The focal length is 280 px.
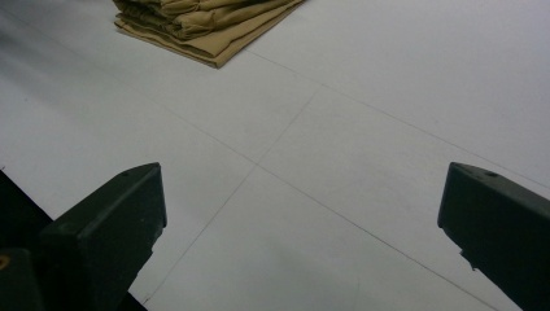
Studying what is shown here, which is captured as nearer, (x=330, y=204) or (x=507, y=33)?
(x=330, y=204)

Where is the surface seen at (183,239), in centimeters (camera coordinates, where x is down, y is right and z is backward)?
(5.3, -5.7, -17.7)

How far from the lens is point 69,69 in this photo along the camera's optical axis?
25.8 centimetres

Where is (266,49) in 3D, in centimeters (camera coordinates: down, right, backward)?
(-9.9, -0.7, -26.4)

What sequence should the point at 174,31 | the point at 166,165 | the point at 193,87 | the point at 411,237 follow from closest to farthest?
the point at 411,237
the point at 166,165
the point at 193,87
the point at 174,31

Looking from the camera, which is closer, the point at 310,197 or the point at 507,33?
the point at 310,197

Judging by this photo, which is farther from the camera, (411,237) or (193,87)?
(193,87)

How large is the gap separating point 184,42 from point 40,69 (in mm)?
135

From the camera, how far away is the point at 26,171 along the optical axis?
0.204m

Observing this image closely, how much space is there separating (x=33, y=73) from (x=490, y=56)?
1.374ft

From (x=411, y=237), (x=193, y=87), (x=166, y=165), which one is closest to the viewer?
(x=411, y=237)

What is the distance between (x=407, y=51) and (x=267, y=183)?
0.185 metres

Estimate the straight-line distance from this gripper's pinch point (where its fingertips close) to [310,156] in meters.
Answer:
0.094

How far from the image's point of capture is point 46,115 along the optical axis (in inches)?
9.08

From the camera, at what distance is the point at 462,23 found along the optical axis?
0.916ft

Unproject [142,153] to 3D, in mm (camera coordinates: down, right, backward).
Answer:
(-1, -99, -210)

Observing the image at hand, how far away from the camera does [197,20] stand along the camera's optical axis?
259 millimetres

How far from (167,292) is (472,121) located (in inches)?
9.70

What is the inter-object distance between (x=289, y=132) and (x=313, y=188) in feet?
0.159

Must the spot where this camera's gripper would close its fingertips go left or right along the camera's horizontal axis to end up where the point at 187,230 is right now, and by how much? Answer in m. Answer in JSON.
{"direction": "left", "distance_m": 0.064}

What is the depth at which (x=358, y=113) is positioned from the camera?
0.224 m

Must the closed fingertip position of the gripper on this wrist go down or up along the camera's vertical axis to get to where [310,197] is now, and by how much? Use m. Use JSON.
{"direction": "down", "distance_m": 0.022}

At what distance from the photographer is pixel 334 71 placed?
24.7 cm

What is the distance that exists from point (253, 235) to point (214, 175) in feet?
0.168

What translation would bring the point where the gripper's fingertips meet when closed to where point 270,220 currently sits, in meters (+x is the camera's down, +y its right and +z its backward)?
(0.036, -0.011, -0.069)

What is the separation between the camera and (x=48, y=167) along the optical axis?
20.5 cm

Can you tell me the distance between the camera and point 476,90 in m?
0.234
